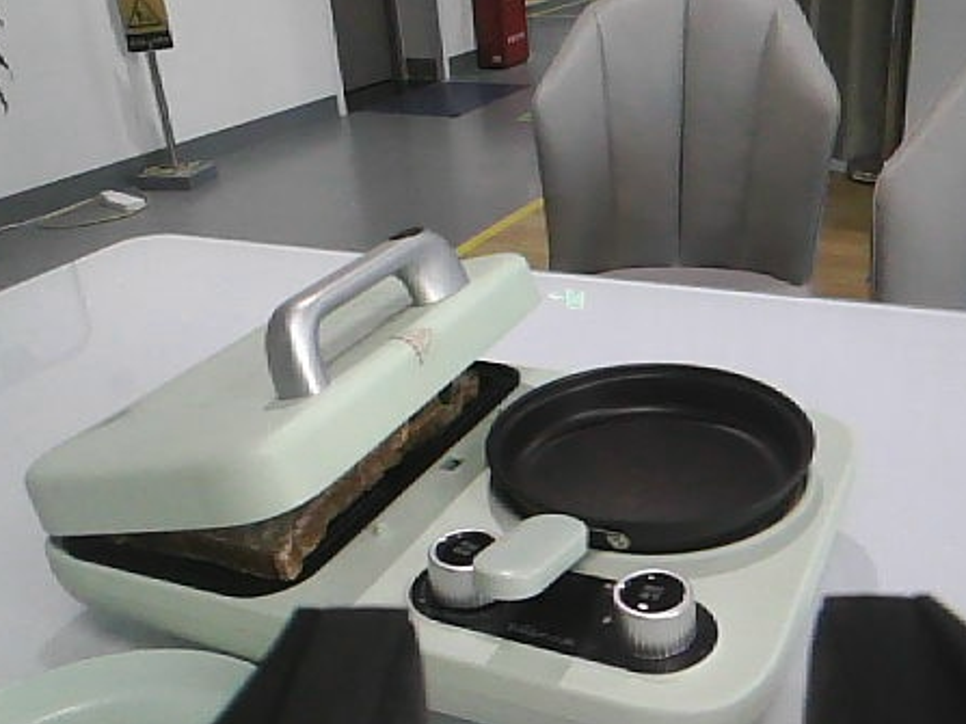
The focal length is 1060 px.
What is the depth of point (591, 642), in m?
0.420
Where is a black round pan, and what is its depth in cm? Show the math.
Pixel: (675, 457)
Edge pixels: (487, 458), (811, 458)
Apparent size = 811 - 487 = 324 px
Physical size: about 15.7 cm
Depth = focal length * physical size / apparent size = 1060 * 15.7 / 324 = 51.4 cm
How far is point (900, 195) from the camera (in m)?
1.207
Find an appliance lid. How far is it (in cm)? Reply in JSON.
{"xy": [210, 450], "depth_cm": 43.6}
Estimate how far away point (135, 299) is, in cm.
97.3
